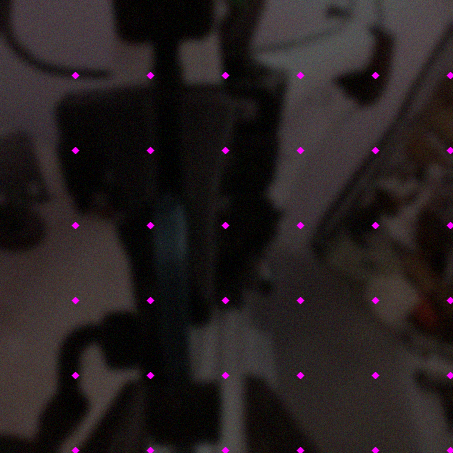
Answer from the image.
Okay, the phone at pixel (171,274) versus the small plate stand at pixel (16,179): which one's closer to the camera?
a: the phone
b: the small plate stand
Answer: a
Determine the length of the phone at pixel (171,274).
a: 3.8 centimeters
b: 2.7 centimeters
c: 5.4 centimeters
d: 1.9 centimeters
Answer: c
